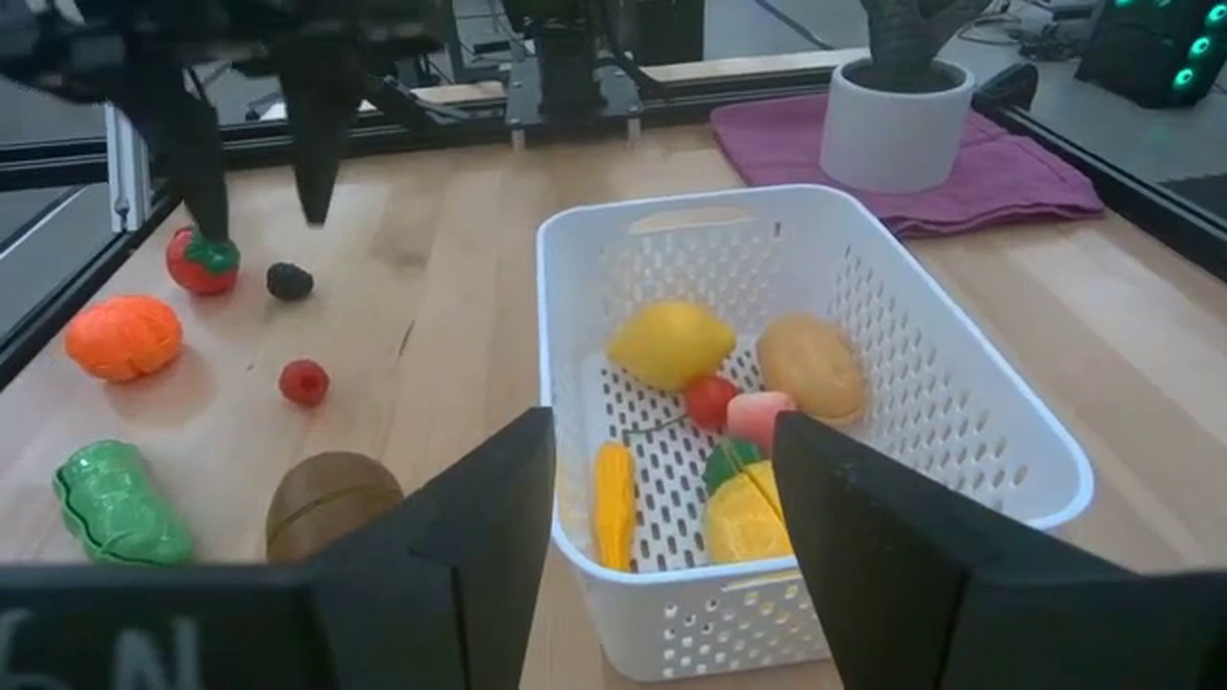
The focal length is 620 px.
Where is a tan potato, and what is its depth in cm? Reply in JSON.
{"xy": [811, 365], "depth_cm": 28.2}
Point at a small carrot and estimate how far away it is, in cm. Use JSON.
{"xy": [612, 503], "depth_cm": 25.9}
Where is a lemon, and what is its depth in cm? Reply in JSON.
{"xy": [670, 344], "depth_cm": 29.9}
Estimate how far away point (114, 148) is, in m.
0.504
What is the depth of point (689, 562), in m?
0.250
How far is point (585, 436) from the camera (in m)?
0.298
